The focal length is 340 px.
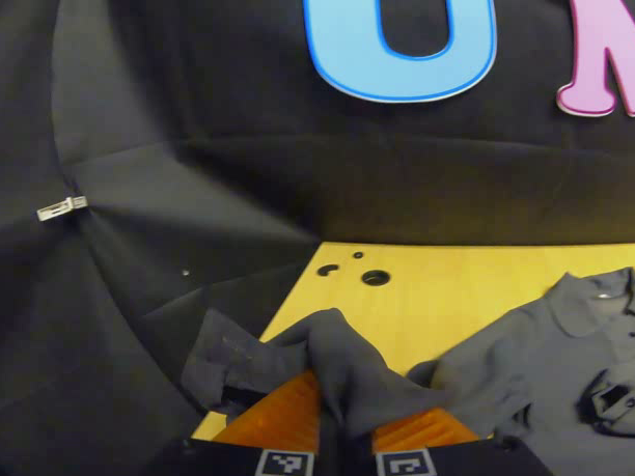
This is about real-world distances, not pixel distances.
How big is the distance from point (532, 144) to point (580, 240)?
0.292 metres

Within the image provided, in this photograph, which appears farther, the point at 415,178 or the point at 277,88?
the point at 415,178

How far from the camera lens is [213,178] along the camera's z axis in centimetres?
64.7

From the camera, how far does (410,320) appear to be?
18.57 inches

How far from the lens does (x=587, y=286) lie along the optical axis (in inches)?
16.91

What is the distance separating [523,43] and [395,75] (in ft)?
0.720

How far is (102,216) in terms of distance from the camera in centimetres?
60.9

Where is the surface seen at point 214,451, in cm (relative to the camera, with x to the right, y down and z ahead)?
(-3.0, 6.8, 7.1)

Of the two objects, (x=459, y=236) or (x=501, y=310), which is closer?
(x=501, y=310)

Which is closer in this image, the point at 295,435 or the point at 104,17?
the point at 295,435

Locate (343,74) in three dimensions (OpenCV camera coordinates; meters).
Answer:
(0.037, -0.287, 0.456)

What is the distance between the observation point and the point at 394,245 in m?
0.685

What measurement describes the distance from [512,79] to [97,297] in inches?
36.04

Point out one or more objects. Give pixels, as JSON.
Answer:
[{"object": "sleeve", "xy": [346, 373]}]

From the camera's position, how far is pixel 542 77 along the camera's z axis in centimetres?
37.3

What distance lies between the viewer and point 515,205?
21.51 inches

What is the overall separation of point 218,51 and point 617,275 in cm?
86.9

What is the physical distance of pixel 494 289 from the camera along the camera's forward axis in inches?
19.81
